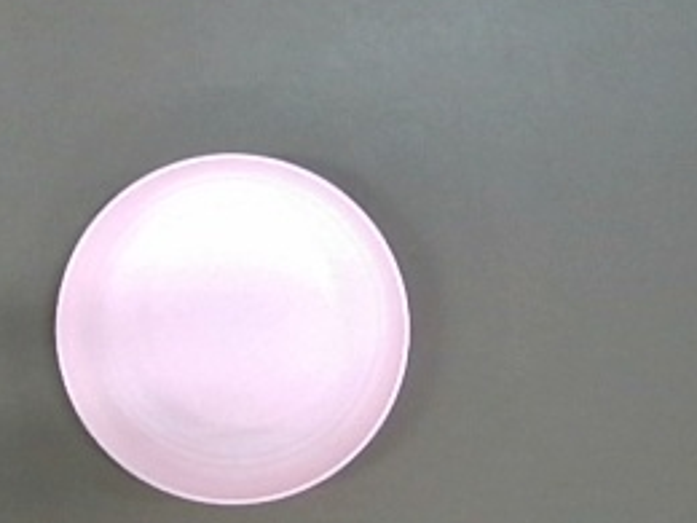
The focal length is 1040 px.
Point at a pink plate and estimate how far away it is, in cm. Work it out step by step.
Location: (234, 315)
Opposite edges: (57, 329), (408, 329)
Size in pixels = 408 - 57 = 351 px
Real size ≈ 19.7 cm
Distance = focal length × real size / size in pixels = 1040 × 19.7 / 351 = 58.4 cm
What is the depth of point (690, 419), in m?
0.60
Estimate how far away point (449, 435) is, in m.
0.60
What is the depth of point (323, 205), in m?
0.59
